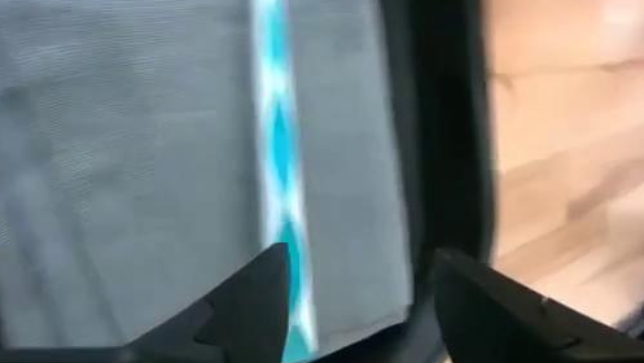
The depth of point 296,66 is 159 mm.
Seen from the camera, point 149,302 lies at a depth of 145 mm.
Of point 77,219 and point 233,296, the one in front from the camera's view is point 233,296.
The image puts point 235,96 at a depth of 150 mm.
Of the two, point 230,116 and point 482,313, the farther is point 230,116.
